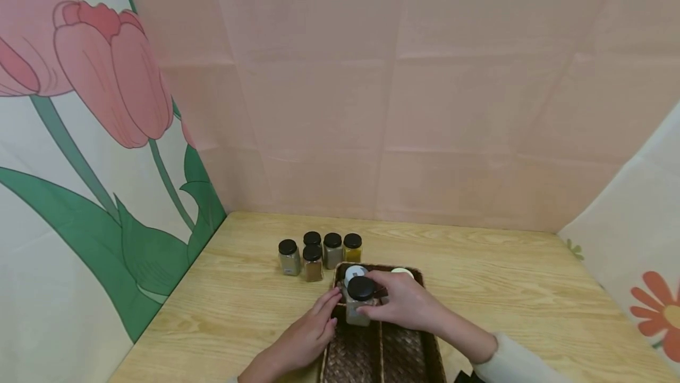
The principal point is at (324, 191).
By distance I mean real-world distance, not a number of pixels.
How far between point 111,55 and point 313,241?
55.1 centimetres

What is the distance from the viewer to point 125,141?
1.559ft

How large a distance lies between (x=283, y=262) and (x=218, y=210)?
0.344 m

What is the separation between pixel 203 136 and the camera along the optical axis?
26.18 inches

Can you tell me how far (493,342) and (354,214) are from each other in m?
0.518

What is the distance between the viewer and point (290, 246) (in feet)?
1.960

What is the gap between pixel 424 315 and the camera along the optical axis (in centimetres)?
34.8

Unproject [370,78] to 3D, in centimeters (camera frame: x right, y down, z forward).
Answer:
(9.6, -26.0, 52.4)

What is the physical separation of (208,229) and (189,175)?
0.648ft

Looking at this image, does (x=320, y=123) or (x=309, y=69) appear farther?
(x=320, y=123)

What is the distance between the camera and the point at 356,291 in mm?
408

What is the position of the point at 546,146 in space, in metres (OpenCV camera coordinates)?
(0.504, -0.113, 0.572)

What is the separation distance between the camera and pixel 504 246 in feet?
2.315

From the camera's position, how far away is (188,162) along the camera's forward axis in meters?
0.661

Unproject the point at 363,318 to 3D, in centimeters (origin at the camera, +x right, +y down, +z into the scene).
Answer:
(6.7, 23.8, 43.1)

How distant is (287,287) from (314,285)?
0.066 m

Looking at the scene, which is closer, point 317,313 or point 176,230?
point 317,313

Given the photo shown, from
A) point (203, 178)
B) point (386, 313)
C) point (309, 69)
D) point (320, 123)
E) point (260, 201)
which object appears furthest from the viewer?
point (260, 201)

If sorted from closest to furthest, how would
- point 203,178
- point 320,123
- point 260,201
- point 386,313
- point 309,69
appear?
point 386,313 → point 309,69 → point 320,123 → point 203,178 → point 260,201

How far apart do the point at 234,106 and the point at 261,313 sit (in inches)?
20.83

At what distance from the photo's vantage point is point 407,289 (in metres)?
0.366

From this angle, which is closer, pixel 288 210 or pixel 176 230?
pixel 176 230

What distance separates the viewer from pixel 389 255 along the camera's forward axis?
0.689 meters
